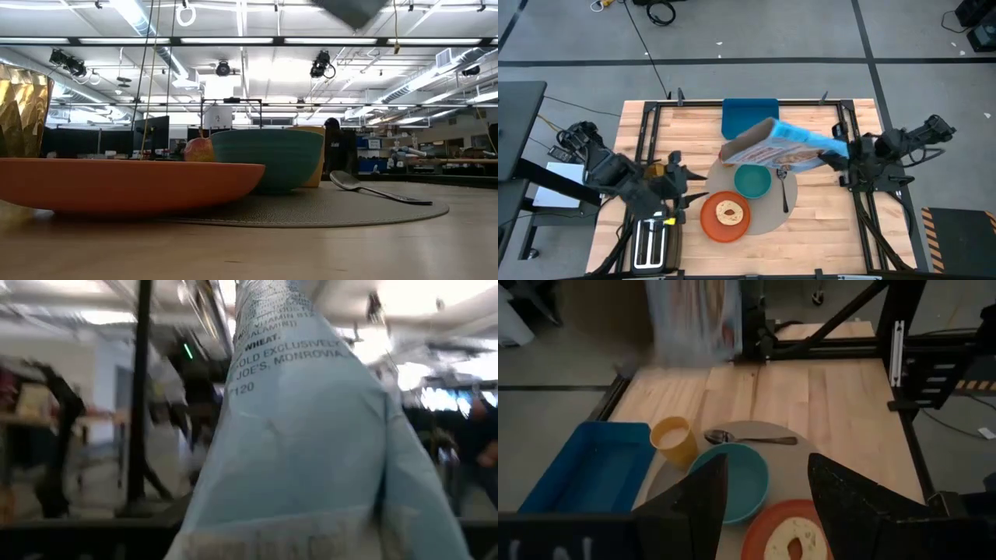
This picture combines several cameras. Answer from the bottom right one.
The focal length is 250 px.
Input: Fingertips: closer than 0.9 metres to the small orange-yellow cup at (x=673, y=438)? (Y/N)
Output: Y.
